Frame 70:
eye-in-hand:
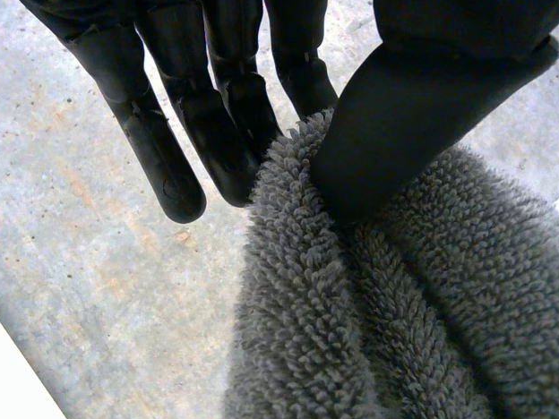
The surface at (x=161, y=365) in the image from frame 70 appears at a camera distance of 60.8 cm.
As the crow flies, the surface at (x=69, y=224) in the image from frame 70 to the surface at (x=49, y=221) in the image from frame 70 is 3.4 cm.
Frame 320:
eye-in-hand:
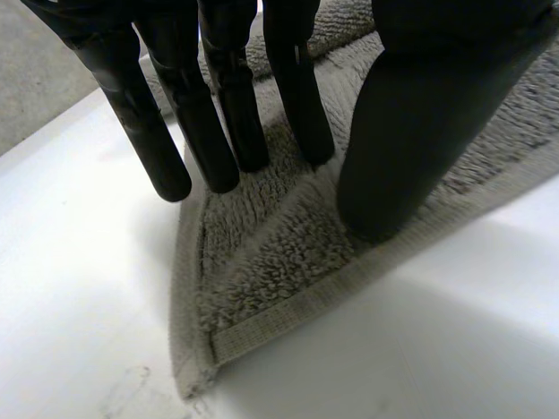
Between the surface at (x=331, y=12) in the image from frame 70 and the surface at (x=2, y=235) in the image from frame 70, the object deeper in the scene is the surface at (x=331, y=12) in the image from frame 70.
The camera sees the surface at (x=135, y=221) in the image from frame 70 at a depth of 64.0 cm.
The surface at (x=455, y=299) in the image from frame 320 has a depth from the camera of 22.9 cm.
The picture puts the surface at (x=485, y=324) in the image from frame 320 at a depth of 21.6 cm.
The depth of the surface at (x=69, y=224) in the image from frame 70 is 62.5 cm.
